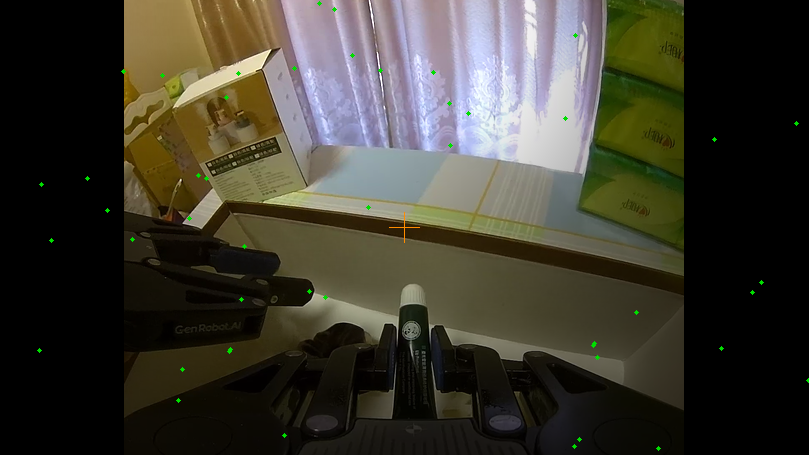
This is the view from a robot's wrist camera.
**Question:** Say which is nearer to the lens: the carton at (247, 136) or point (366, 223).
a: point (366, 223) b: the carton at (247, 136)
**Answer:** a

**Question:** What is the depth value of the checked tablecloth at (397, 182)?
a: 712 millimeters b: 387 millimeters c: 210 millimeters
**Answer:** b

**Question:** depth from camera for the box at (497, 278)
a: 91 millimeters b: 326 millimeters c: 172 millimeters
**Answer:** c

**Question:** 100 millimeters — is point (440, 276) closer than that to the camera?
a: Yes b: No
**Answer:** b

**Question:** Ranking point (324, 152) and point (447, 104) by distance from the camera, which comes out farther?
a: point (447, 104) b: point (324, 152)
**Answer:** a

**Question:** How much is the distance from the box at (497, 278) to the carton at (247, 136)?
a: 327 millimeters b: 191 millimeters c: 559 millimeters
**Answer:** a

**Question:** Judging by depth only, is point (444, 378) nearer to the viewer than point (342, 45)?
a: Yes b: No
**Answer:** a

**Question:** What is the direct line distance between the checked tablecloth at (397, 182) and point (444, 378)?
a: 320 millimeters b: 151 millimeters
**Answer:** a

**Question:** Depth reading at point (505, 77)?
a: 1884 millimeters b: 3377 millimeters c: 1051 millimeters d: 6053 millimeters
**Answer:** c

